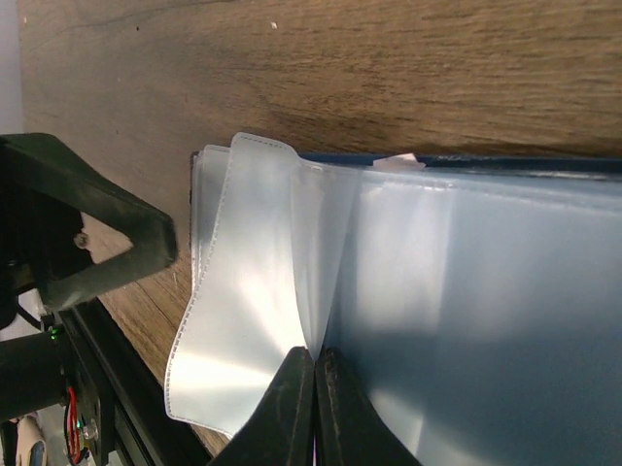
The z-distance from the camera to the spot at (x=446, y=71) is 3 in.
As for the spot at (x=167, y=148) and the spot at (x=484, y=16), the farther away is the spot at (x=167, y=148).
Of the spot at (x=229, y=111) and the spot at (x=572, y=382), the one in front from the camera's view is the spot at (x=572, y=382).
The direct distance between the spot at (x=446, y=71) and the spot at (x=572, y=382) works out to 2 in.
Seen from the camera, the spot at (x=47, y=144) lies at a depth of 5 in.
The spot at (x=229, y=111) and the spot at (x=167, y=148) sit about 2 in from each other.
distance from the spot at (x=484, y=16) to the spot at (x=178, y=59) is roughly 5 in
